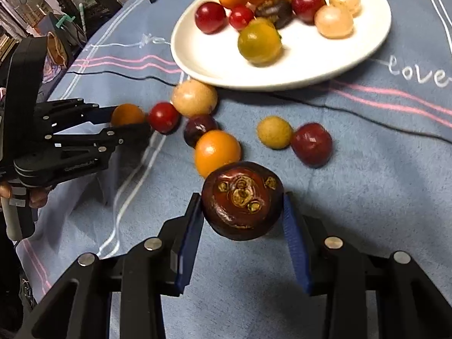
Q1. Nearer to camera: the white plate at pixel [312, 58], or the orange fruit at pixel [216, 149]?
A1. The orange fruit is the nearer one.

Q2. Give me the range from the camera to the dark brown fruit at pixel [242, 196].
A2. It's about 110 mm away.

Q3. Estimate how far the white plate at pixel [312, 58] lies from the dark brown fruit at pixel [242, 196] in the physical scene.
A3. They're about 162 mm apart.

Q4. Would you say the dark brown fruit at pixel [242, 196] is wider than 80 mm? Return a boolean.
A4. False

